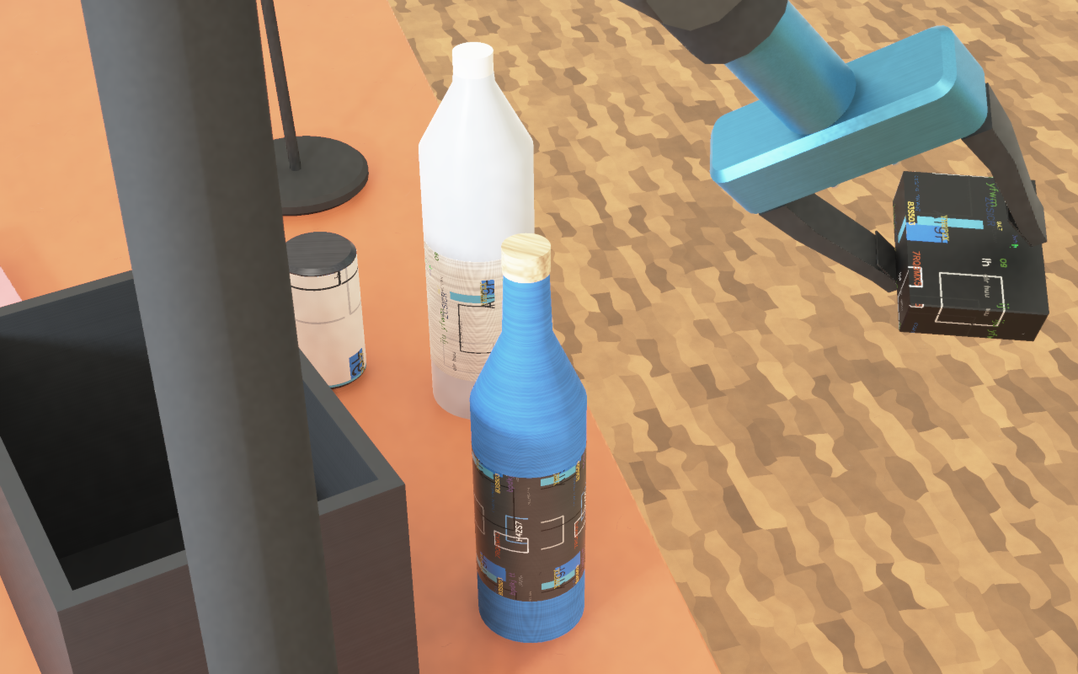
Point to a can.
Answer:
(328, 305)

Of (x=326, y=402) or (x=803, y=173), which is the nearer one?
(x=803, y=173)

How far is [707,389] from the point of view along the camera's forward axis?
2890 mm

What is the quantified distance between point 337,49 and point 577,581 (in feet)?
3.271

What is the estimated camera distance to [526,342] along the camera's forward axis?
0.965m

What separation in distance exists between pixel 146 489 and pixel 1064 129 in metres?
3.047

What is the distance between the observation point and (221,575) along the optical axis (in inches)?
24.15

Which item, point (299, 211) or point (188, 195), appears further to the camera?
point (299, 211)

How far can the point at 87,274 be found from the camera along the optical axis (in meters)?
1.479

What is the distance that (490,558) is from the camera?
1.054 meters

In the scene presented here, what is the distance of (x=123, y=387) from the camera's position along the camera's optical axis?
3.633ft

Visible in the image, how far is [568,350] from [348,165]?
142.3cm

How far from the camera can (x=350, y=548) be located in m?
0.892

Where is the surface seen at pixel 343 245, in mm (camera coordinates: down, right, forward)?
(-75, -161, 1285)

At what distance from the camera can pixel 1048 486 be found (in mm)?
2658

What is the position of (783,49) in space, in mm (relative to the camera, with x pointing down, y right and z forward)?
(-131, 111, 709)

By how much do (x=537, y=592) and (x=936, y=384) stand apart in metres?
1.983

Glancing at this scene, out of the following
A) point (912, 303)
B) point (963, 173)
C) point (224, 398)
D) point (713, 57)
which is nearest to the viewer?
point (224, 398)
